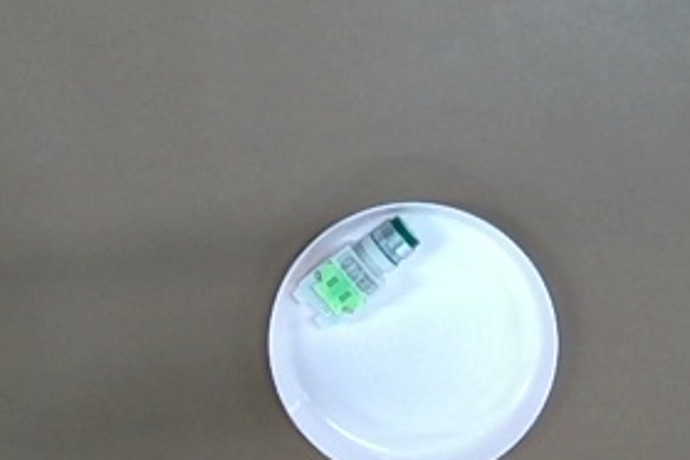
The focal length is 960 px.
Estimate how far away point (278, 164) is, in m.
0.612
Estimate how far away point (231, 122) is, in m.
0.609
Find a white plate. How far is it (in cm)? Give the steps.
Location: (419, 389)
Edge pixels: (270, 343), (557, 343)
Size in pixels = 557 - 270 = 287 px
Real size ~ 18.4 cm
Distance = focal length * real size / size in pixels = 960 * 18.4 / 287 = 61.5 cm
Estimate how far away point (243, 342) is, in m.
0.629
